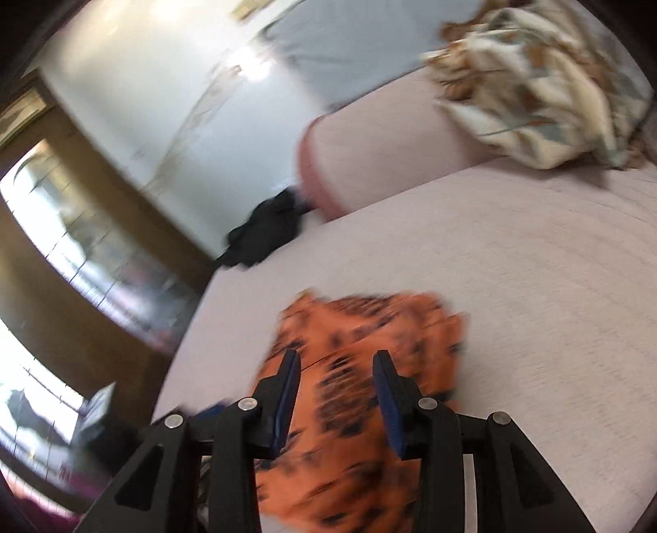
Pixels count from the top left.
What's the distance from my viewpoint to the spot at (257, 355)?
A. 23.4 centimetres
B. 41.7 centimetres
B
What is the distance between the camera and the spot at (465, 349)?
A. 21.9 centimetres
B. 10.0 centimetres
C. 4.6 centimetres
A
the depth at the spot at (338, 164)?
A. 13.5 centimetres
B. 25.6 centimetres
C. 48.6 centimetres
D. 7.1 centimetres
C
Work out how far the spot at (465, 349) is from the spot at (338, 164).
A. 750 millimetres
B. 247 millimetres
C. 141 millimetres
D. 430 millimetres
D
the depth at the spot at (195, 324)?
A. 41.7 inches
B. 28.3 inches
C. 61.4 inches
B
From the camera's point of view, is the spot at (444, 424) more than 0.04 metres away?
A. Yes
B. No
A
